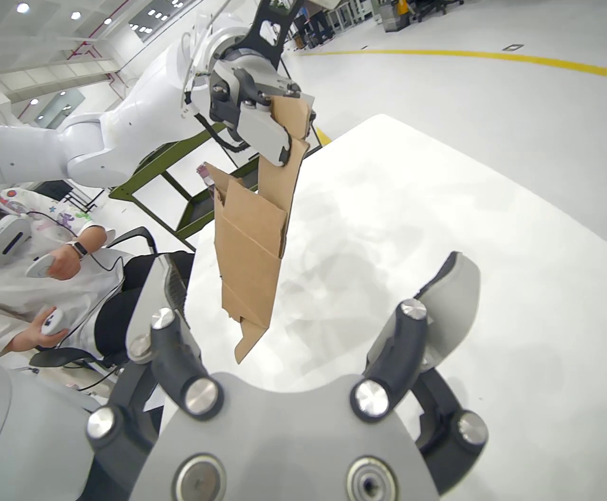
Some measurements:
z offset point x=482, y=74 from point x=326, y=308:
1.07 metres.
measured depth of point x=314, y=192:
0.49 metres.
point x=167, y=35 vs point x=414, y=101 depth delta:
3.07 metres.
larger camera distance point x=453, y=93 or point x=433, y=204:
Point x=453, y=93.
